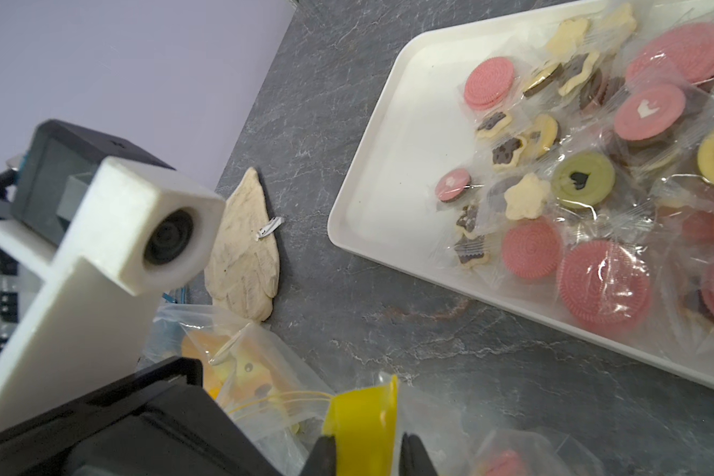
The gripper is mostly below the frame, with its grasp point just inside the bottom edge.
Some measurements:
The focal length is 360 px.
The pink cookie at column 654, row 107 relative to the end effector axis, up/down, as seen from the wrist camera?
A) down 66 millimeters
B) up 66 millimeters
B
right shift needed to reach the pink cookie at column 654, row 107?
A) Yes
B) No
A
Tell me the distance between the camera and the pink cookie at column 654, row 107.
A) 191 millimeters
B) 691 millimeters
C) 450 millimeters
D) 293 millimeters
A
